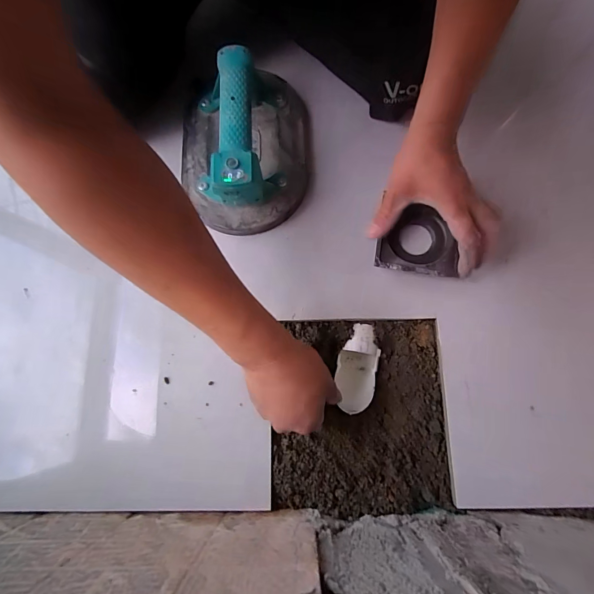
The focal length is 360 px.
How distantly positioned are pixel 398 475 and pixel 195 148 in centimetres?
46.8

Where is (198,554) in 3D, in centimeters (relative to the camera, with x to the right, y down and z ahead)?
(-8.0, 20.9, 29.3)

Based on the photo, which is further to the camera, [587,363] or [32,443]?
[32,443]

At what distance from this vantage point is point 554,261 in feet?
1.746

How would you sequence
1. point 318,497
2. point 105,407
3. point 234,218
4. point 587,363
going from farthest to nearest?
point 105,407 → point 587,363 → point 234,218 → point 318,497

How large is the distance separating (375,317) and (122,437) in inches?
46.89

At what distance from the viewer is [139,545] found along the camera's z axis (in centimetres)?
31.0

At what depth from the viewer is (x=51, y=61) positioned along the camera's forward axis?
205 millimetres

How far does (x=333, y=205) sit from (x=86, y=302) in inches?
48.62

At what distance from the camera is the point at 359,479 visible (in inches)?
15.53

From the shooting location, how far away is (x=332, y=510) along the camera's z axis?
38.1 centimetres

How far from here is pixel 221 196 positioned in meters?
0.434

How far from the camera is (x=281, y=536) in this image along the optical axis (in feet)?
1.070

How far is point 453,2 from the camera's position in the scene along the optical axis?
0.331m

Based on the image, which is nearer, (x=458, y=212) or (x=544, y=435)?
(x=458, y=212)

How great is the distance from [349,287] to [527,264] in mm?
331

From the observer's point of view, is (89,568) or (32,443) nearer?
(89,568)

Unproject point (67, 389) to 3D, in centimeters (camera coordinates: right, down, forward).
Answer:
(-71.5, 28.8, 112.1)

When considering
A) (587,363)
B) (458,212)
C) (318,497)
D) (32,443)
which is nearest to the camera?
(458,212)

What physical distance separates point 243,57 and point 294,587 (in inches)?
20.47

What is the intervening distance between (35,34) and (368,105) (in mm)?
393

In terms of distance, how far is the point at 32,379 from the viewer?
1.003m

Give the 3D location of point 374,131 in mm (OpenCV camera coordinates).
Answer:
(106, -227, 486)
